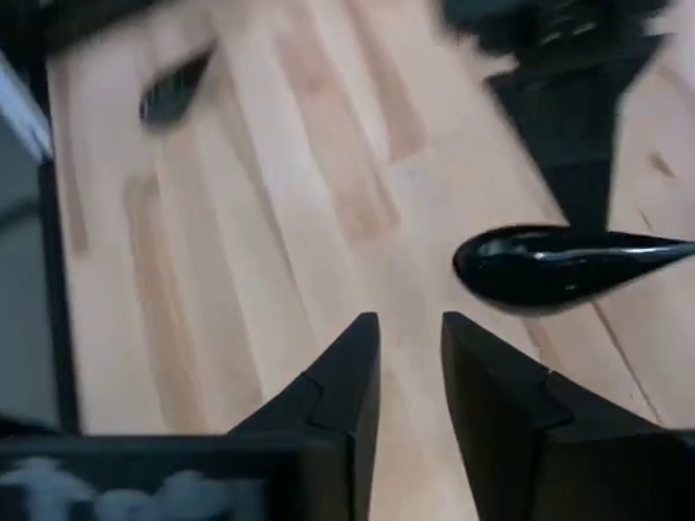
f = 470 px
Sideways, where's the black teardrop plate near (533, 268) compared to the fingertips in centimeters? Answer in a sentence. The lateral shift required before the jaws line up with the black teardrop plate near (533, 268) is 5.1cm to the right.
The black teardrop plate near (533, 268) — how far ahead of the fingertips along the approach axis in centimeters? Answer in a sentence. The along-axis distance from the fingertips to the black teardrop plate near (533, 268) works out to 7.5cm.
